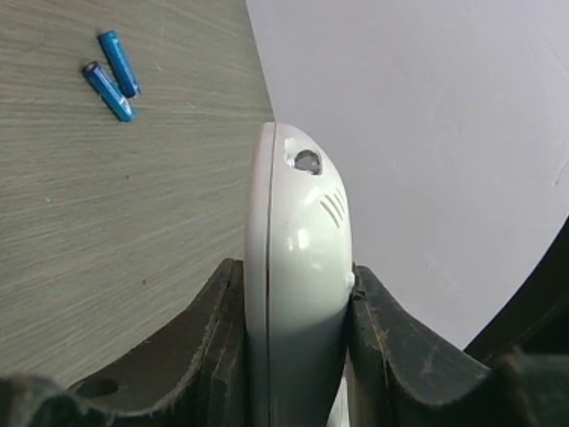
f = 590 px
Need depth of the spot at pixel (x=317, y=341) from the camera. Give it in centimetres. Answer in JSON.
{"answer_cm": 10.8}
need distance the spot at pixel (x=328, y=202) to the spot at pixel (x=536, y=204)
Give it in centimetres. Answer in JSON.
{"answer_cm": 64.5}
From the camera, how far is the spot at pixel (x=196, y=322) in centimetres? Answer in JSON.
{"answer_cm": 10.7}
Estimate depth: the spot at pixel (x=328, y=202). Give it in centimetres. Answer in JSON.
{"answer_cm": 10.7}
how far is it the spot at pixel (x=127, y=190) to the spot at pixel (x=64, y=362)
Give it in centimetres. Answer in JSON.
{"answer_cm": 12.0}
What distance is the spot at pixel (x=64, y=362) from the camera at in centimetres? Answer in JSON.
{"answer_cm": 28.0}
